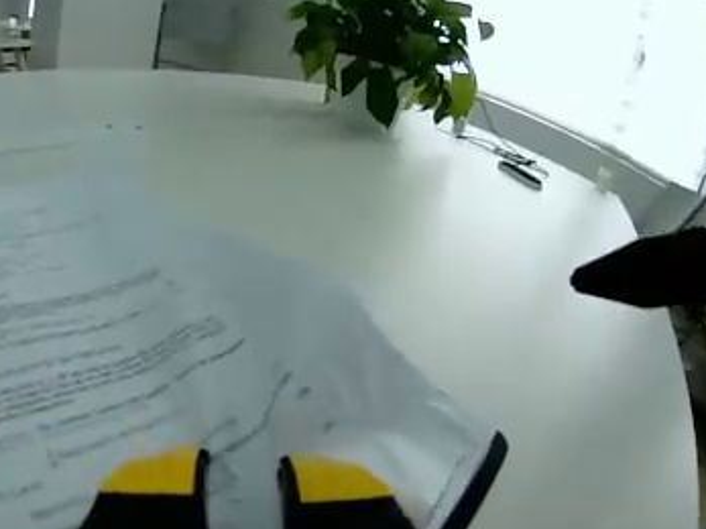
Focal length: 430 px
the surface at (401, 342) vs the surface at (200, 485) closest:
surface at (200, 485)
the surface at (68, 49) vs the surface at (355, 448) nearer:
surface at (355, 448)
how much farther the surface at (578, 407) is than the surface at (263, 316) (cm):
3.1
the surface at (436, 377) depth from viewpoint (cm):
20.4
